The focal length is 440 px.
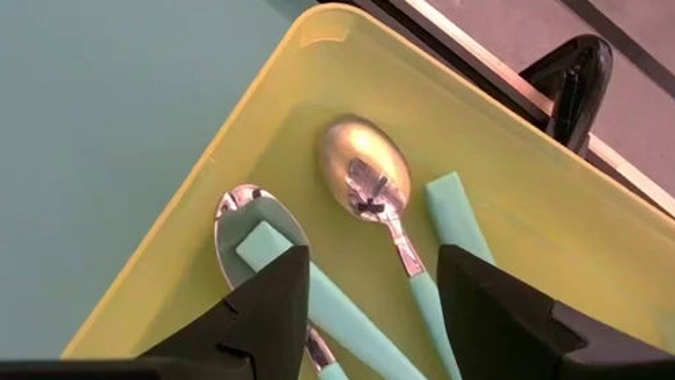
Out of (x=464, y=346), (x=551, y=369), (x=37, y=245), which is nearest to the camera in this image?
(x=551, y=369)

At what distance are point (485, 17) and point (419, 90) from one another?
124.8cm

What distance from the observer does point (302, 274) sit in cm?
8.9

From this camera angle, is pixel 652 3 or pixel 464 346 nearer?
pixel 464 346

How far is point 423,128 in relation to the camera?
0.647 ft

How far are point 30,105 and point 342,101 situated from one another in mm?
136

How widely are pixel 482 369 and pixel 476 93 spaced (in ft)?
0.359

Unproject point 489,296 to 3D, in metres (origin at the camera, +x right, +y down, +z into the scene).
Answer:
(0.027, 0.019, 0.078)

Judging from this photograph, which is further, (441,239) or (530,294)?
(441,239)

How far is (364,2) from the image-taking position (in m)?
0.218

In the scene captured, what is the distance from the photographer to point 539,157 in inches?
6.87

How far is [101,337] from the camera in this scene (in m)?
0.154

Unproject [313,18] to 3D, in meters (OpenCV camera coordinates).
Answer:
(-0.008, -0.061, 0.157)

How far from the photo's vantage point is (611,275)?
22.3 centimetres

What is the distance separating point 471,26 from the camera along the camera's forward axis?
1252mm

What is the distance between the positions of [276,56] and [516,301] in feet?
0.360

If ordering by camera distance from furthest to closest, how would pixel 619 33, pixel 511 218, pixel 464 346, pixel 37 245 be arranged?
pixel 619 33 → pixel 511 218 → pixel 37 245 → pixel 464 346

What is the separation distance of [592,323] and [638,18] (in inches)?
67.86

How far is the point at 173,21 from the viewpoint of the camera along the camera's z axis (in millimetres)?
212

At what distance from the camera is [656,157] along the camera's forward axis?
1.303 m

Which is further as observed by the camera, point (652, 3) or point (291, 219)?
point (652, 3)

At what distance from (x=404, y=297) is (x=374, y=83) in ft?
0.320

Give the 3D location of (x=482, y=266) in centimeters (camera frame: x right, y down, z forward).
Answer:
(3.0, 1.6, 9.2)
